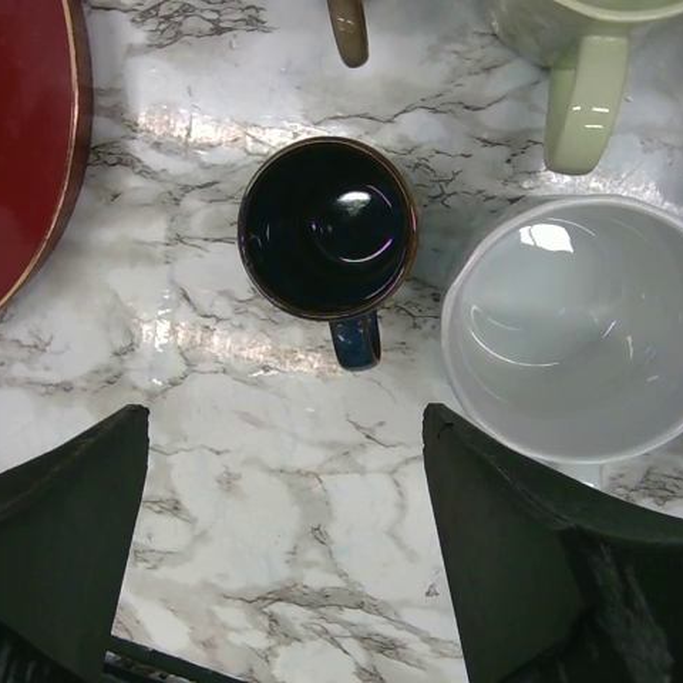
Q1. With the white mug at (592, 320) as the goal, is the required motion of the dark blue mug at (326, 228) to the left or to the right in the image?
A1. right

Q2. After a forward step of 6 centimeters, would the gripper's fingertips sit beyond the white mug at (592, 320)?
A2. no

